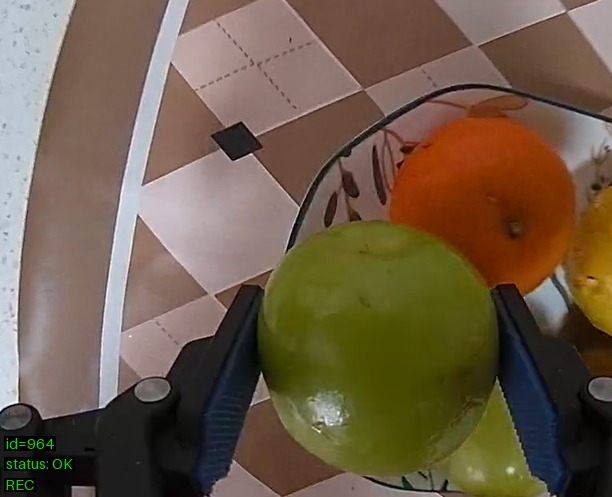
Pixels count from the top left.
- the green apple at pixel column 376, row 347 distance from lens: 89mm
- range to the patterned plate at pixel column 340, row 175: 162mm
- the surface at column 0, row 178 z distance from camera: 184mm
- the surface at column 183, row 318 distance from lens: 195mm
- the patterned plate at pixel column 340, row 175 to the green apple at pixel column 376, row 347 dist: 84mm
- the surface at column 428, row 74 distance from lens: 184mm
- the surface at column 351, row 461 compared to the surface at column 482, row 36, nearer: the surface at column 351, row 461
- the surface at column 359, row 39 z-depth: 181mm
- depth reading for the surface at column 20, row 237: 188mm
